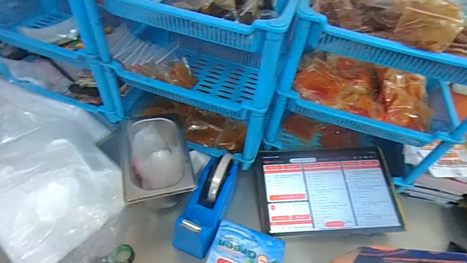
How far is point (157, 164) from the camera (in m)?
0.456
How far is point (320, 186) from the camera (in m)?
0.520
